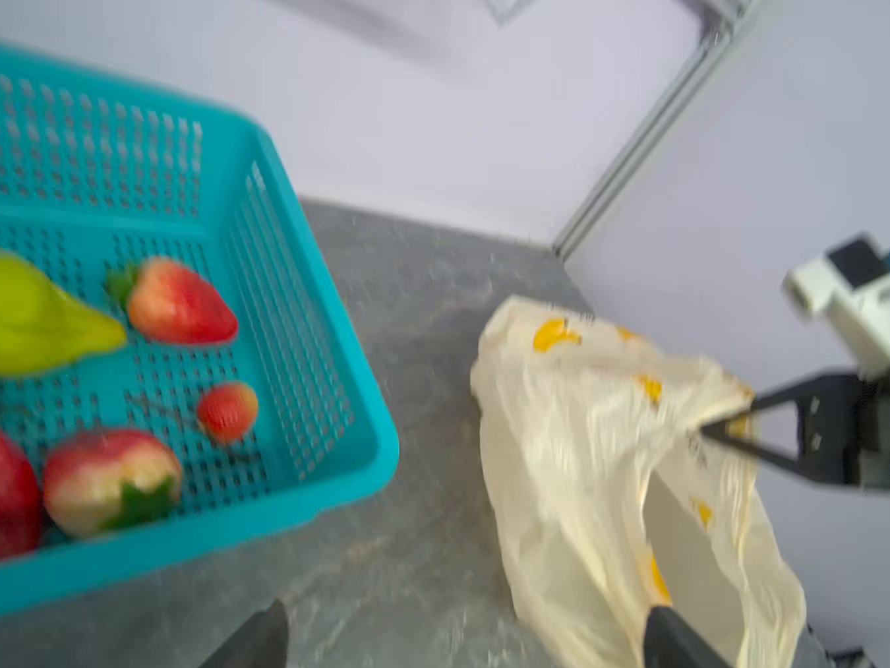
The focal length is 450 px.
Query: If a scanner bar swept this photo starting at its right side, which would it pass over later, the large red strawberry at pixel (175, 306) or the yellow-green pear-shaped plastic fruit at pixel (17, 328)?
Result: the yellow-green pear-shaped plastic fruit
Query: Between the yellow-green pear-shaped plastic fruit at pixel (17, 328) and the large red strawberry at pixel (175, 306), which would min() with key set to pixel x return, the large red strawberry at pixel (175, 306) or the yellow-green pear-shaped plastic fruit at pixel (17, 328)?
Result: the yellow-green pear-shaped plastic fruit
